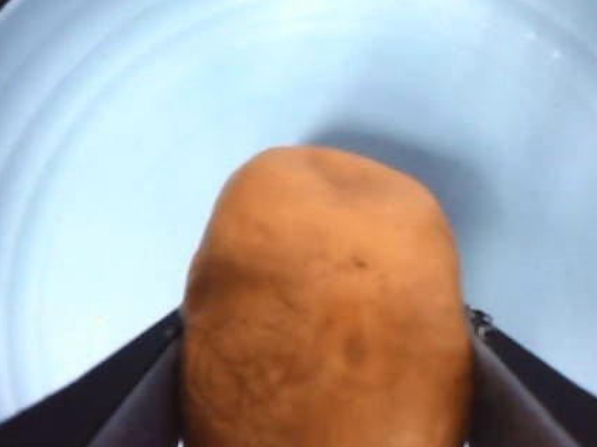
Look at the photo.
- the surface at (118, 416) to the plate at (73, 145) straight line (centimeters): 9.0
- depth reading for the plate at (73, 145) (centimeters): 16.2
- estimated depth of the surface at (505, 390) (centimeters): 10.2
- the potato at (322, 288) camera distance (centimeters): 10.0
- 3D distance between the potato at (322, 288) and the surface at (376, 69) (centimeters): 7.3
